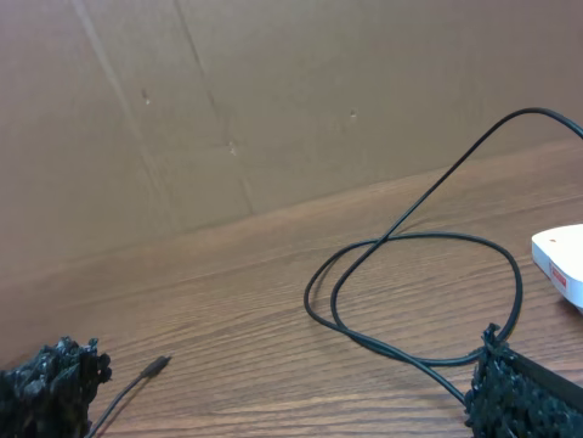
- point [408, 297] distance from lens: 37.6 cm
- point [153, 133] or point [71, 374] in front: Point [71, 374]
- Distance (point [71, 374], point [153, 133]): 58.8 cm
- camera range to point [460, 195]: 51.4 cm
